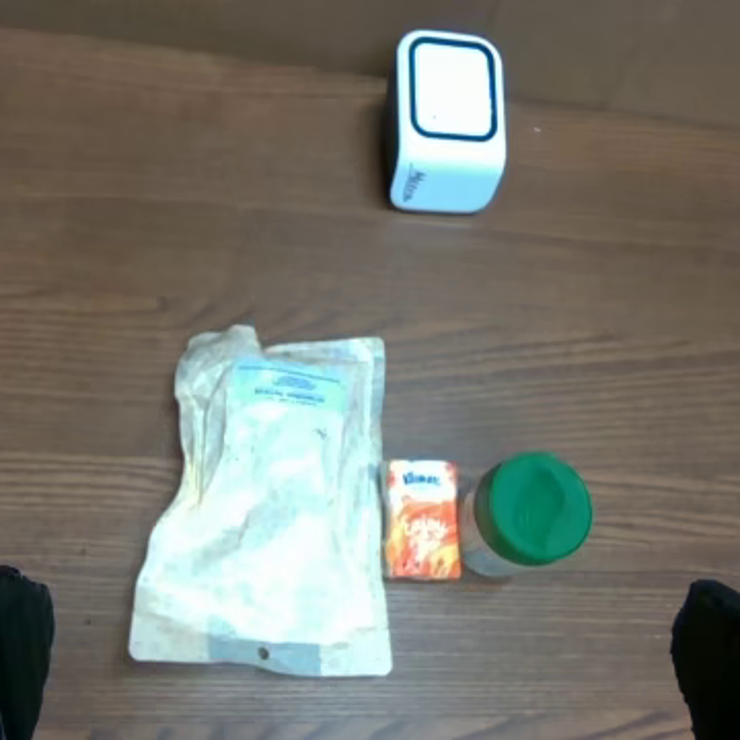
Operator: If you slide a sheet of paper down over the printed photo from its top edge, which of the white barcode scanner or the bottle at column 525, row 512 gets hidden first?
Robot: the white barcode scanner
Operator: From the camera's view, is the claim 'the pale pouch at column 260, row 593 is not right of the bottle at column 525, row 512' mistaken?
Robot: no
Operator: Does nudging the bottle at column 525, row 512 on its right side, as the camera sees it, move it farther or closer, relative to the pale pouch?
Robot: closer
